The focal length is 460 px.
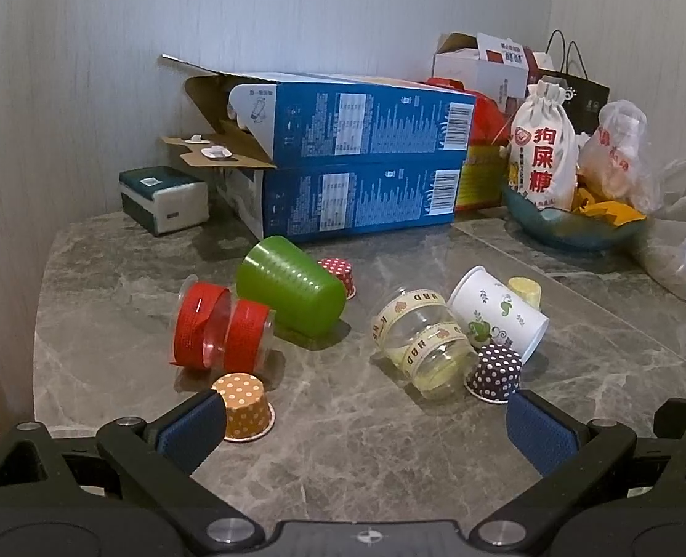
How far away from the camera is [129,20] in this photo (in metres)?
0.544

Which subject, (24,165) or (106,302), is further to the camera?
(24,165)

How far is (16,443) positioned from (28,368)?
2.570 feet

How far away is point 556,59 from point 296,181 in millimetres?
822

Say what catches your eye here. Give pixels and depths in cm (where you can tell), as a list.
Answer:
- green cup (291, 282): 38.1 cm
- grey marble table (365, 456): 28.6 cm
- small white box (163, 199): 55.9 cm
- white printed paper cup (499, 310): 36.3 cm
- red-banded clear cup (217, 325)

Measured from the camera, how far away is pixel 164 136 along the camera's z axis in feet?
2.034

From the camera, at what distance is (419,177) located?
0.618 m

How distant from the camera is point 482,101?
2.231 ft

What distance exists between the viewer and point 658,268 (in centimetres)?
54.6

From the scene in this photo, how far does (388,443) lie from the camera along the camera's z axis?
29.7 cm

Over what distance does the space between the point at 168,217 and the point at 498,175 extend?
535 millimetres

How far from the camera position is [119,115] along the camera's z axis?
60.5 cm

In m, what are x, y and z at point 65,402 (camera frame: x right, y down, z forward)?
(-0.216, 0.094, 0.299)

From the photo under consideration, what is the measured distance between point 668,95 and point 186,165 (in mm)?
980

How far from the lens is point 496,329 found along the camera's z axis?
0.361m

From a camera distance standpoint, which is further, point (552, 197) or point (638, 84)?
point (638, 84)

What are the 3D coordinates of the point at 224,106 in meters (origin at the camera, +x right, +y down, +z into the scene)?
(-0.187, -0.269, 0.666)

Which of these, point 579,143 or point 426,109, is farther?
point 579,143
